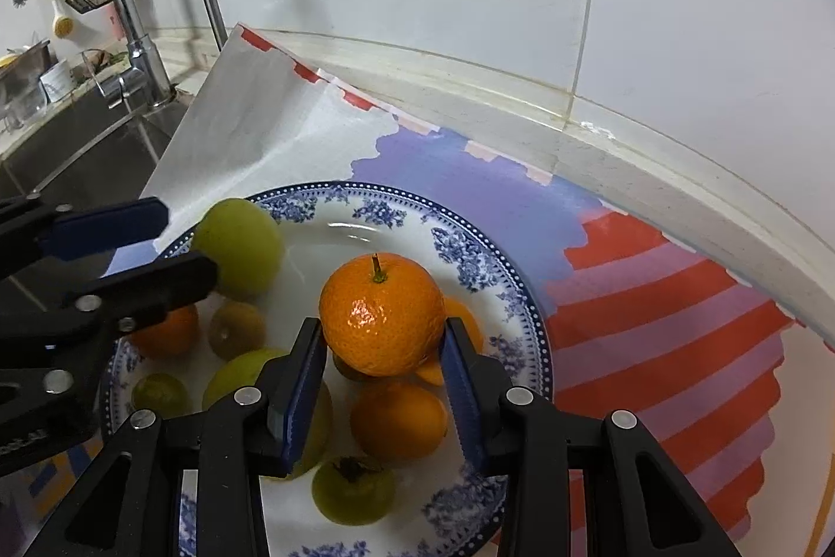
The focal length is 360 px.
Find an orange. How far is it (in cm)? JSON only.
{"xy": [382, 312], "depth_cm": 10.0}
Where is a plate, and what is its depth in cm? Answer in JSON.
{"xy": [447, 511], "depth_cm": 10.1}
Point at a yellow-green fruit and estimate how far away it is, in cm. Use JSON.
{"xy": [237, 234], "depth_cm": 15.6}
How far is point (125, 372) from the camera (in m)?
0.142
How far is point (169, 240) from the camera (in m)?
0.239
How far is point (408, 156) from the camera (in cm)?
24.6
